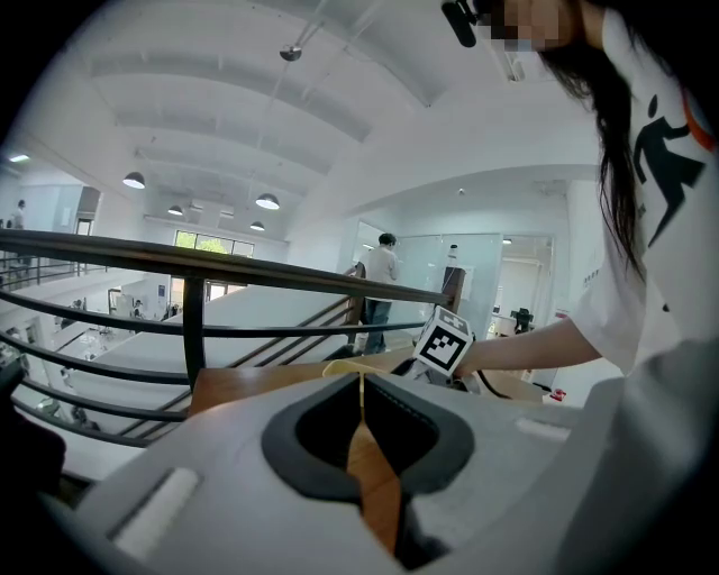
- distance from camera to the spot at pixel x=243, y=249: 514 centimeters
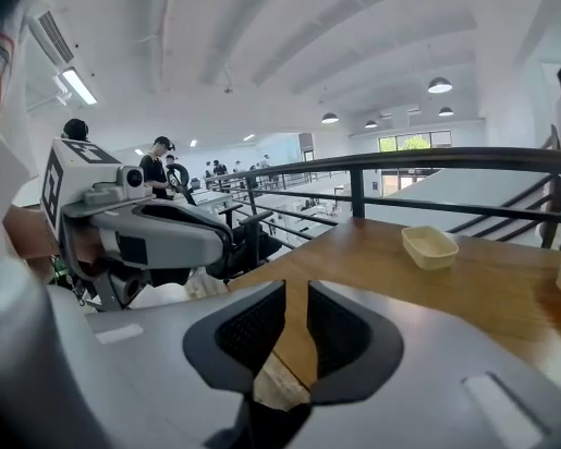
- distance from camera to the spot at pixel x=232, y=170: 536 centimeters
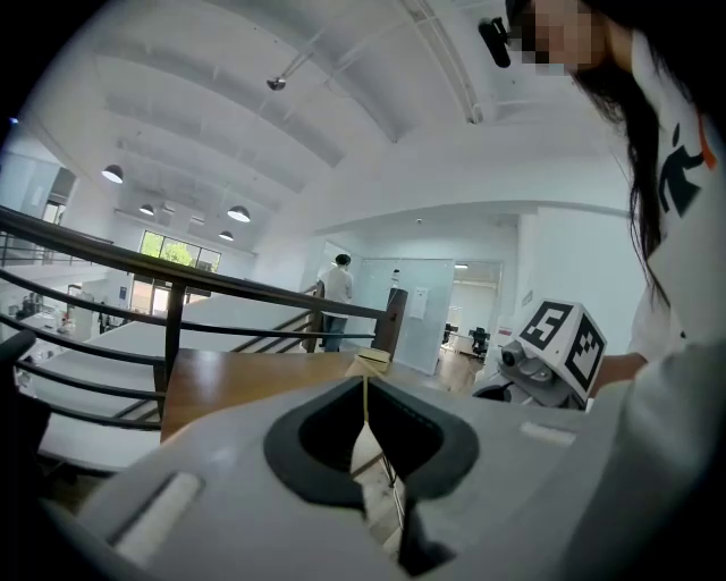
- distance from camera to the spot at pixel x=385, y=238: 417 centimeters
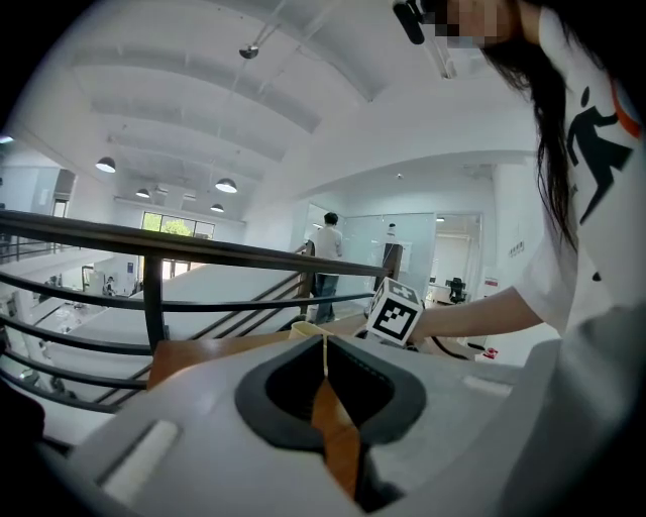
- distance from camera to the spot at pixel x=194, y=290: 143 centimeters
